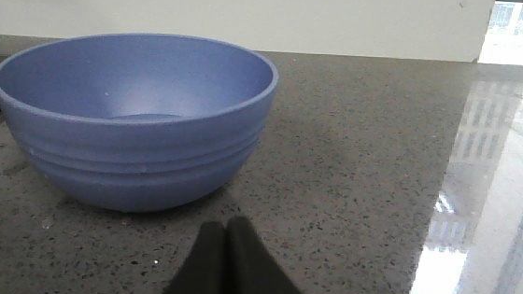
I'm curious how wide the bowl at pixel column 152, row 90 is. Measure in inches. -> approx. 4.8 in
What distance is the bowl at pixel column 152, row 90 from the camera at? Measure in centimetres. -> approx. 33.0 cm
